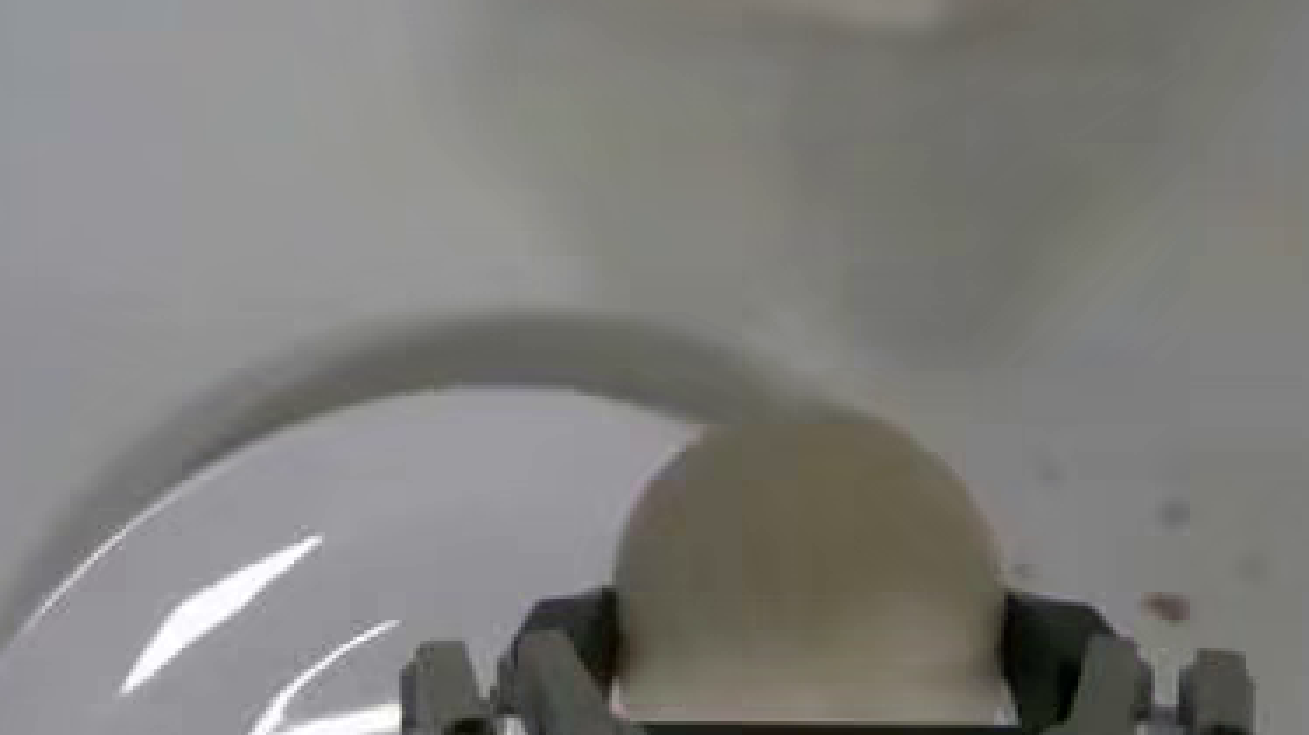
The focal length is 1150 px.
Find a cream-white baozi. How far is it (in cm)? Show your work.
Pixel: (803, 568)
Opposite edges: (614, 572), (1002, 572)
Apparent size = 1002 − 614 = 388 px
Real size ≈ 7.7 cm
Depth = focal length × real size / apparent size = 1150 × 7.7 / 388 = 22.8 cm
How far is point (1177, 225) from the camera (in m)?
0.381
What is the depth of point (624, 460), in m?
0.333
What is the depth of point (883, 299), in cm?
36.7
